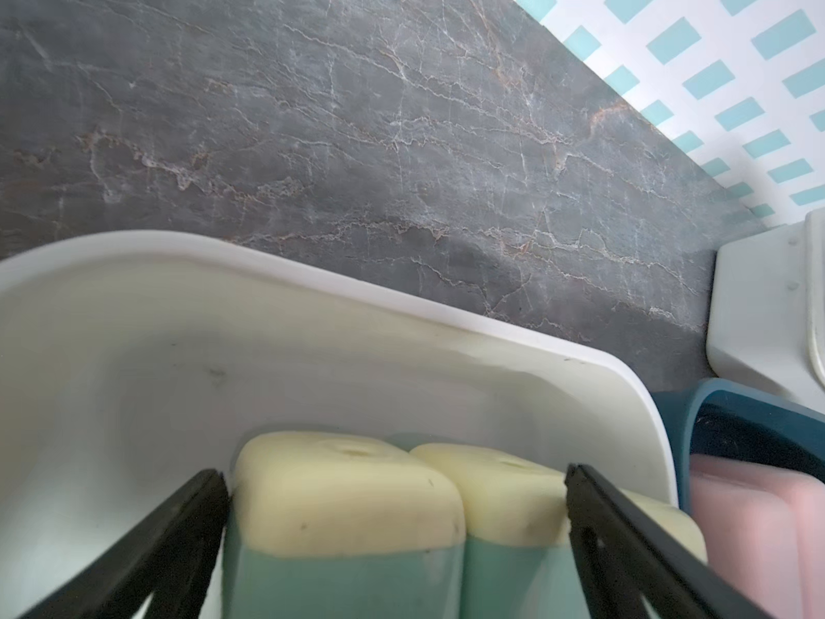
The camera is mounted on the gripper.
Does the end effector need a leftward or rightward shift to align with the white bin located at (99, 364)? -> Left.
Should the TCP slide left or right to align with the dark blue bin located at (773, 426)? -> Right.
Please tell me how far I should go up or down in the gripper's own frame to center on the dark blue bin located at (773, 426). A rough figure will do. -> Down 11cm.
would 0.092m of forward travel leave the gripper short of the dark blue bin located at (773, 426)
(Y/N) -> Y.
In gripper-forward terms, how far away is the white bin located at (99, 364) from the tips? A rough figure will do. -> 3cm.
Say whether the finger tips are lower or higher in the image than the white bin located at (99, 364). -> Lower.
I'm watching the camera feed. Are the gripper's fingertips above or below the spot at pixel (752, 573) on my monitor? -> Above.
